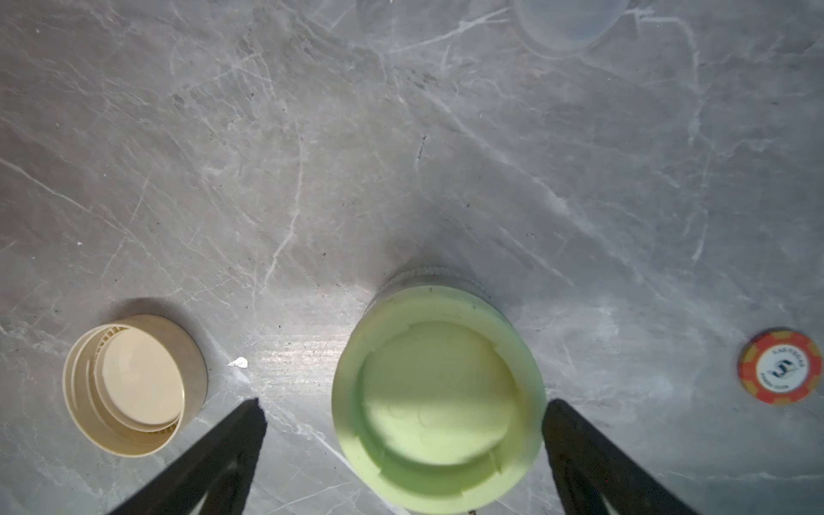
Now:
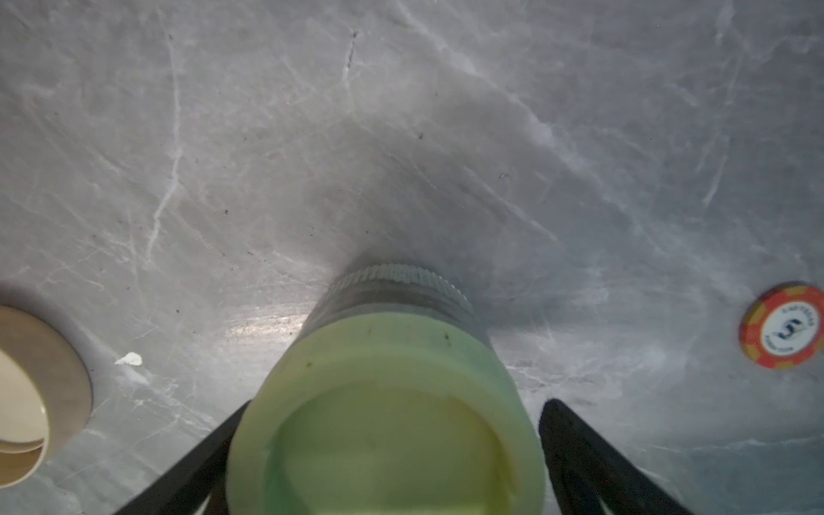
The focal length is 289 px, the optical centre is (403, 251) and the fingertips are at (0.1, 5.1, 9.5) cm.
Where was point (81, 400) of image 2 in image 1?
[201, 392]
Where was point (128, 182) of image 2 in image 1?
[259, 231]
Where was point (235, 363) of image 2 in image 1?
[317, 370]
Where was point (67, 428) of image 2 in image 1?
[190, 413]
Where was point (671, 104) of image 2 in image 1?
[658, 185]
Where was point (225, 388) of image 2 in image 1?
[306, 391]
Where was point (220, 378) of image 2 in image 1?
[304, 382]
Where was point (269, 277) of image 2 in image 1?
[350, 304]
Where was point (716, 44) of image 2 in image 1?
[689, 145]
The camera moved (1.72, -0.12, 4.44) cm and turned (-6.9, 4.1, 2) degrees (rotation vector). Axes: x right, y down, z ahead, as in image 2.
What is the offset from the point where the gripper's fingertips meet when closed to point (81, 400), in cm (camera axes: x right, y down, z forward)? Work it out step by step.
In image 1: (201, 392)
Lens distortion: small
Corrected for the turn = (201, 392) rotated by (6.9, -4.1, -2) degrees = (185, 364)
Shift in x = 185 - 81 = 104 px
Pixels from centre = 185 - 403 = -218 px
Depth = (focal length * move right - pixels from centre * move ahead) / shift = (289 * 1.72 - (-218) * 4.44) / 104 = (497.08 - (-967.92)) / 104 = 1465 / 104 = 14.1 cm
Right of the camera ~ -15.7 cm
Down from the camera ~ 6.8 cm
Offset = (right, down, depth) - fingertips = (-15.7, 6.8, 14.1) - (0.1, 5.1, 9.5) = (-15.8, 1.7, 4.6) cm
Between the fingers? no
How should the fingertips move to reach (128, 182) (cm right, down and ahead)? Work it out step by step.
In image 1: (259, 231)
Lens distortion: small
Corrected for the turn = (259, 231) rotated by (6.9, -4.1, -2) degrees = (228, 200)
Shift in x = 228 - 128 = 100 px
Pixels from centre = 228 - 403 = -175 px
Depth = (focal length * move right - pixels from centre * move ahead) / shift = (289 * 1.72 - (-175) * 4.44) / 100 = (497.08 - (-777)) / 100 = 1274.08 / 100 = 12.7 cm
Right of the camera ~ -12.1 cm
Down from the camera ~ -2.8 cm
Offset = (right, down, depth) - fingertips = (-12.1, -2.8, 12.7) - (0.1, 5.1, 9.5) = (-12.2, -7.9, 3.2) cm
Between the fingers? no
